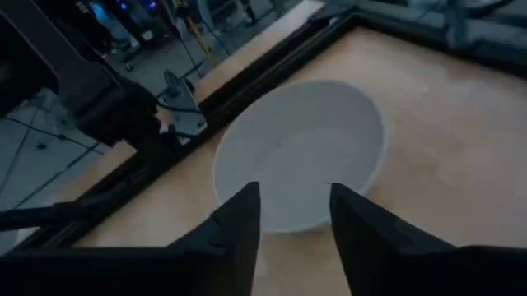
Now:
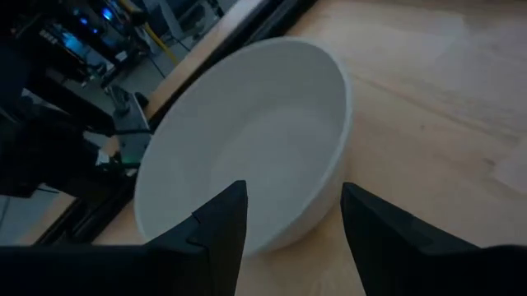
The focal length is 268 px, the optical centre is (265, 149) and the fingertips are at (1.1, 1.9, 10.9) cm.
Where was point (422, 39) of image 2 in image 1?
[416, 81]
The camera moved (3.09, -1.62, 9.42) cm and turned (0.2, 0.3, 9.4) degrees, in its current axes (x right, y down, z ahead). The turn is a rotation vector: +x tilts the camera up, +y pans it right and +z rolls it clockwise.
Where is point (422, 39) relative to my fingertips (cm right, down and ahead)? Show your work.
Same point in image 1: (416, 81)
Lens distortion: small
Without the rotation = (416, 81) rotated by (-0.2, -0.3, -9.4) degrees = (401, 59)
Disparity in x = 401 − 422 = -21 px
Pixels from centre = 401 − 265 = 136 px
Depth = (focal length × move right − pixels from centre × move ahead) / disparity = (268 × 3.09 − 136 × 9.42) / (-21) = (828.12 − 1281.12) / (-21) = -453 / (-21) = 21.6 cm
Right of the camera ≈ 12.9 cm
Down from the camera ≈ -8.9 cm
From the fingertips = (right, down, depth) − fingertips = (12.9, -8.9, 21.6) − (1.1, 1.9, 10.9) = (11.8, -10.8, 10.7) cm
Between the fingers? no
